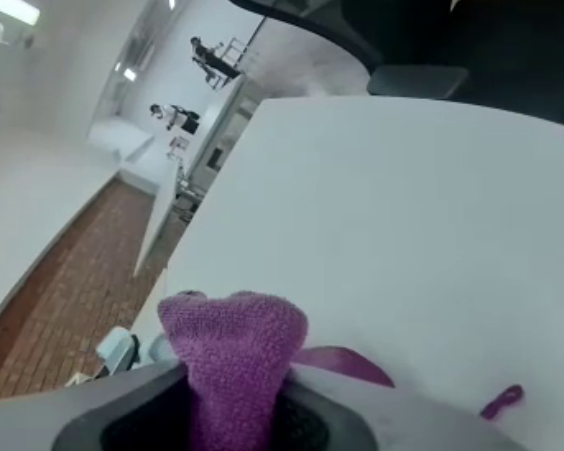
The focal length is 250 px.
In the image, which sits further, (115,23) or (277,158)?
(115,23)

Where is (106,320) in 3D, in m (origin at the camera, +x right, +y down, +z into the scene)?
(-1.140, 0.639, 1.304)

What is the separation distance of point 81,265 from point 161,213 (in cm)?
90.5

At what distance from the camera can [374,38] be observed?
610mm

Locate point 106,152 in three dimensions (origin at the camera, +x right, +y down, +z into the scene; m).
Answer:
(-2.674, -1.200, 3.154)

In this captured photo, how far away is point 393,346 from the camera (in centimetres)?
17.6

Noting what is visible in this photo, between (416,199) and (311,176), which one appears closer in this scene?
(416,199)

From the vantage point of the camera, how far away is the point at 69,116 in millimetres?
2591

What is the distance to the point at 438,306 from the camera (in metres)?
0.165

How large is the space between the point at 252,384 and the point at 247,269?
312mm

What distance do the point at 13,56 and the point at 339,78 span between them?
365.2 cm

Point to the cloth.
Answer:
(231, 354)

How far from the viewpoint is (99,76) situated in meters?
2.583

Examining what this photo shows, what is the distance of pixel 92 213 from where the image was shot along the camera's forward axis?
83.46 inches

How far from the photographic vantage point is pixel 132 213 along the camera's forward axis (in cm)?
265.0

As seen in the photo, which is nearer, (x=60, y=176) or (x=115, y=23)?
(x=60, y=176)

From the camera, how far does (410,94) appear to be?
42.1 centimetres

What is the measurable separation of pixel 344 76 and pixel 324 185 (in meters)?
2.171
